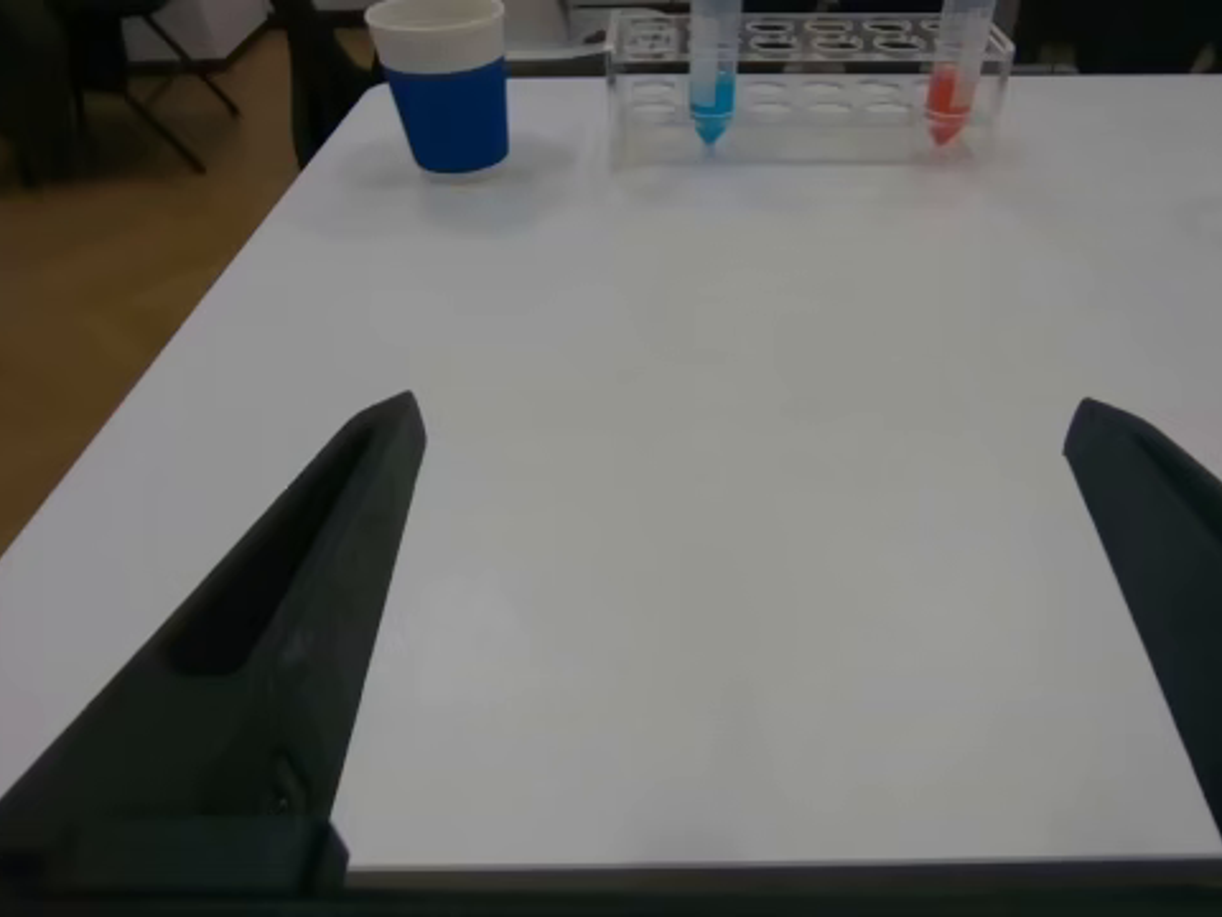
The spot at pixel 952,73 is 51 mm above the work surface.
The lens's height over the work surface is 226 mm.
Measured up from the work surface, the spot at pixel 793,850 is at 0 mm.
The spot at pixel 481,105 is 45 mm above the work surface.
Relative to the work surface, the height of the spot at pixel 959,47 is 66 mm.
